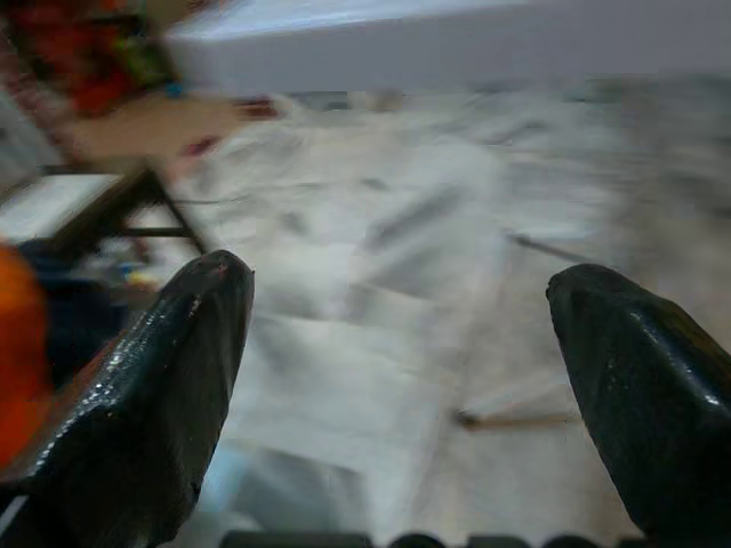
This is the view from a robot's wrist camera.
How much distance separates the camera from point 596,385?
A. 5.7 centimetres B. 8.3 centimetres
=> B. 8.3 centimetres
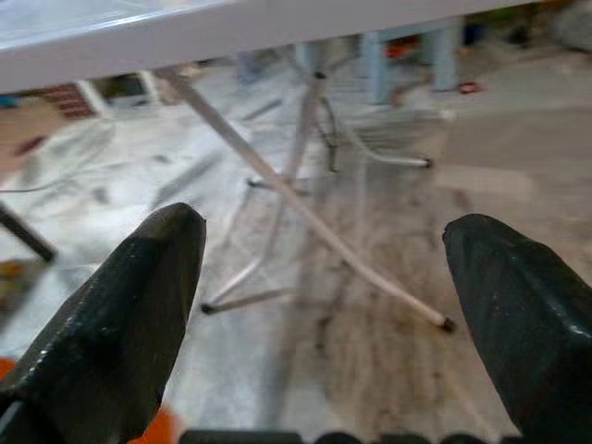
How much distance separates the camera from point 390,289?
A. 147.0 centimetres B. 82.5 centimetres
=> B. 82.5 centimetres
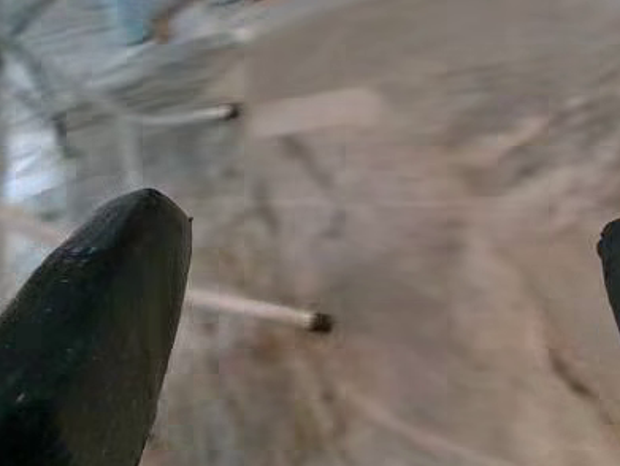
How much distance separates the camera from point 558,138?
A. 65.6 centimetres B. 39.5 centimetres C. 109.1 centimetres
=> C. 109.1 centimetres
